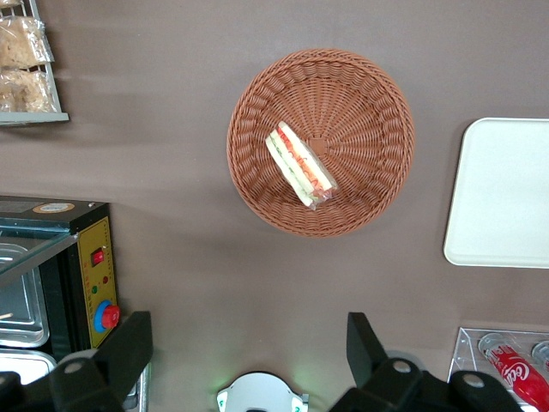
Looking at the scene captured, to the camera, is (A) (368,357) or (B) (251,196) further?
(B) (251,196)

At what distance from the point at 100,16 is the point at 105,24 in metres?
0.013

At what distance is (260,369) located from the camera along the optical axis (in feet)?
2.366

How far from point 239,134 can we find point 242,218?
162 millimetres

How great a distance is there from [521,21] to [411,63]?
16.8 centimetres

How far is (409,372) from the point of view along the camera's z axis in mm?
100

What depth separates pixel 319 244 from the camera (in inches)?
24.71

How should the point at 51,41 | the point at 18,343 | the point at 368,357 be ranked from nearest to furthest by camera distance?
the point at 368,357
the point at 51,41
the point at 18,343

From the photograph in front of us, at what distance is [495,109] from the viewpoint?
0.544m

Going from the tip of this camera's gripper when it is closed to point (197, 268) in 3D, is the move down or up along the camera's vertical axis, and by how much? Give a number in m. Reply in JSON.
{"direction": "down", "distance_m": 0.061}

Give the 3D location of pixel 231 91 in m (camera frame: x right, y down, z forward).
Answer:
(-0.077, -0.200, 0.557)

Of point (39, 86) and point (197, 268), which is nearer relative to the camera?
point (39, 86)

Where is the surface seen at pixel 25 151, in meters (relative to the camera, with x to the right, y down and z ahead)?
(-0.460, -0.108, 0.605)

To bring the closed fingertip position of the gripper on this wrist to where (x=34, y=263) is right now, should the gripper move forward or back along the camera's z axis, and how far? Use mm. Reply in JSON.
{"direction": "forward", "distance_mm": 276}

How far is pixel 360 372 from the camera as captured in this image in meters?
0.124

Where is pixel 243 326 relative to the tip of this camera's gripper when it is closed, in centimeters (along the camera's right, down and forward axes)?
(-5.8, 18.8, 52.5)

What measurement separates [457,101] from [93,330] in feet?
2.419

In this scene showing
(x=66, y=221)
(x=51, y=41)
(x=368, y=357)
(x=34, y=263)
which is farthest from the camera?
(x=51, y=41)

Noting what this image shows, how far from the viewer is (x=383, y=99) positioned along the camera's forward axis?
51.2cm

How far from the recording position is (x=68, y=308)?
54.4cm

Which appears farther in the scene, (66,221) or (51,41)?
(51,41)

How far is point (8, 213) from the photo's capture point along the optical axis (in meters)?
0.538

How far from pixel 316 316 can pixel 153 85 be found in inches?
20.70

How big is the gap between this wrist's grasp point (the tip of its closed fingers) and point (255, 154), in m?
0.436

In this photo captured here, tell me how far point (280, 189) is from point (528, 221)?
0.449 m

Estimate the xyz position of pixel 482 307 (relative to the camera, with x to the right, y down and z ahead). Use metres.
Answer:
(0.403, 0.191, 0.648)

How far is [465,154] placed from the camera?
0.564 meters
